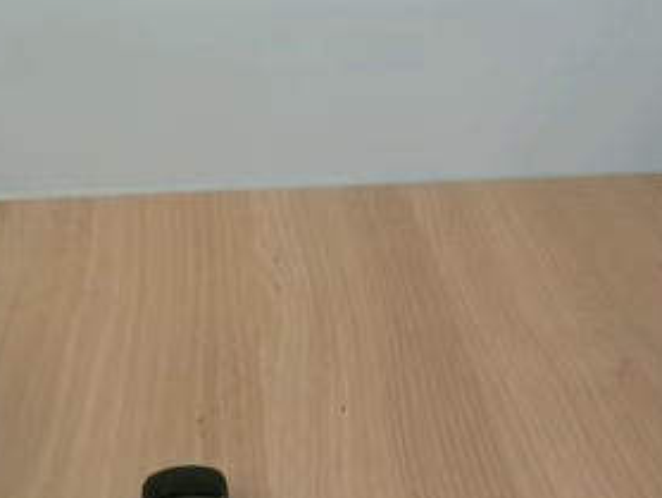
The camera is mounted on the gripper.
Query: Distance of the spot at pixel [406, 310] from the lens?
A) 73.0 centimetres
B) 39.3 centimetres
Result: B
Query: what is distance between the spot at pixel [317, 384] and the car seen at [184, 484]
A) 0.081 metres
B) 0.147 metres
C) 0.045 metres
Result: A
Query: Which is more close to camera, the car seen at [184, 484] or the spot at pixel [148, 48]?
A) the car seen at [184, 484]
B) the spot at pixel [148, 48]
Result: A
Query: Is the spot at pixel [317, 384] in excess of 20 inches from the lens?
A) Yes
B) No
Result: B
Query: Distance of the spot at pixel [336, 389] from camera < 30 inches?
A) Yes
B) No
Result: A
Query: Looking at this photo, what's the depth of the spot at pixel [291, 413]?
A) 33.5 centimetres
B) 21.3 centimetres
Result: A
